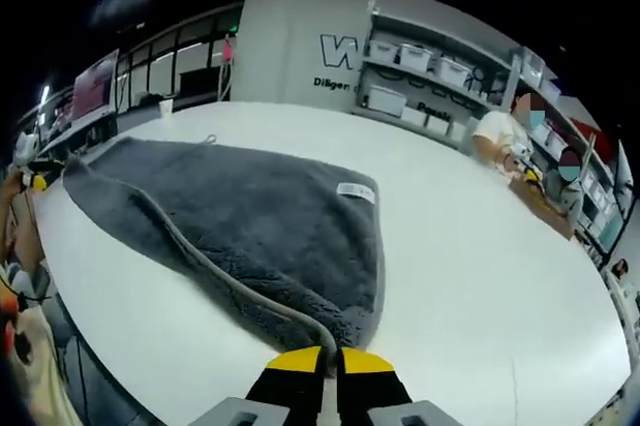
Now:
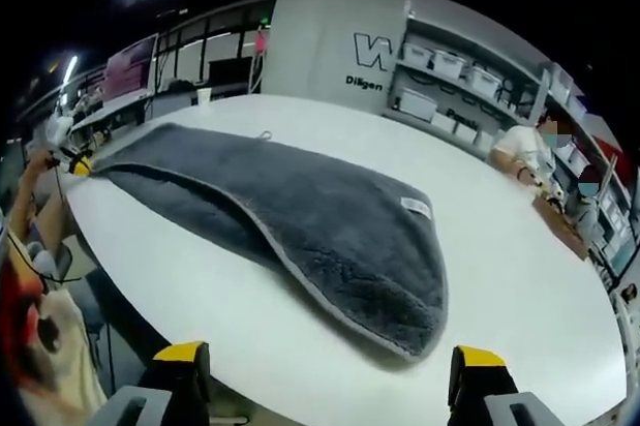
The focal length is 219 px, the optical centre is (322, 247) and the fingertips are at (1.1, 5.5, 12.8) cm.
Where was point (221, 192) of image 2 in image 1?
[146, 196]
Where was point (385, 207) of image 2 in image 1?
[315, 195]
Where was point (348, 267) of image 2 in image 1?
[236, 265]
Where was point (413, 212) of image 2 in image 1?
[349, 197]
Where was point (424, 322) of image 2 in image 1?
[335, 328]
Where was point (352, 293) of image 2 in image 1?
[238, 296]
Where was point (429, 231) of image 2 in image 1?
[367, 216]
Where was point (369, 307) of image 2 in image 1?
[260, 311]
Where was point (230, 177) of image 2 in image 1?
[162, 182]
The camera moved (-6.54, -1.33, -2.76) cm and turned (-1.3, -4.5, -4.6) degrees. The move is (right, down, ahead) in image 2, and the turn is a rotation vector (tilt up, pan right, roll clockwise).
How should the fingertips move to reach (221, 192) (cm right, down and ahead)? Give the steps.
In image 1: (146, 196)
Lens distortion: too large to triangulate
Depth ≈ 23.2 cm
Right of the camera ≈ -11.9 cm
Down from the camera ≈ -6.5 cm
From the fingertips = (right, down, depth) - fingertips = (-11.9, -6.5, 23.2) - (1.1, 5.5, 12.8) = (-13.0, -12.0, 10.4) cm
Between the fingers? no
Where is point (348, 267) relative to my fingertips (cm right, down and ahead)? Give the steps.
In image 1: (236, 265)
Lens distortion: small
Corrected for the turn = (236, 265) rotated by (1.3, 4.5, 4.6) degrees = (254, 254)
Disparity in x = 254 - 348 = -94 px
Pixels from centre = 254 - 322 = -68 px
Depth = (focal length · move right - pixels from centre · move ahead) / disparity = (219 · (-6.54) - (-68) · (-2.76)) / (-94) = (-1432.26 - 187.68) / (-94) = -1619.94 / (-94) = 17.2 cm
Right of the camera = (x - centre x) · depth / focal length = (348 - 322) · 17.2 / 219 = 2.0 cm
Down from the camera = (y - centre y) · depth / focal length = (267 - 247) · 17.2 / 219 = 1.6 cm
From the fingertips = (right, down, depth) - fingertips = (2.0, 1.6, 17.2) - (1.1, 5.5, 12.8) = (0.9, -3.9, 4.4) cm
Between the fingers? no
